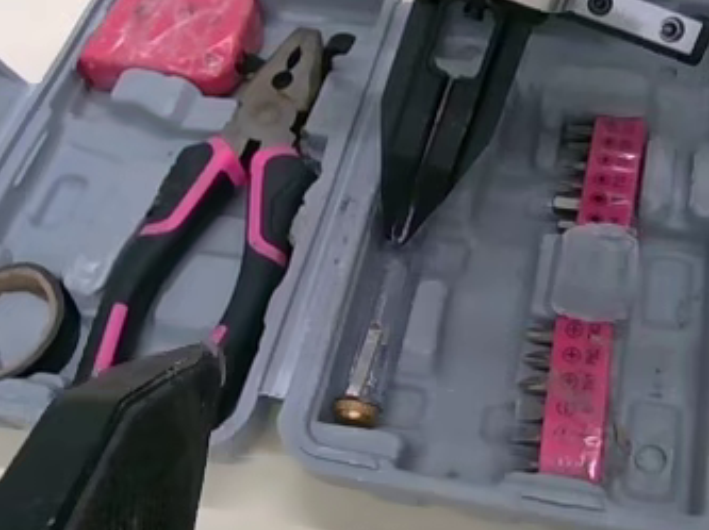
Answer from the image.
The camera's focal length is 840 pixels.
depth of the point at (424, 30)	22.5 centimetres
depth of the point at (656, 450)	21.9 centimetres
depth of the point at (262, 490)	23.6 centimetres
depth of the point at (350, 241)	25.6 centimetres
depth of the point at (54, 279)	27.4 centimetres
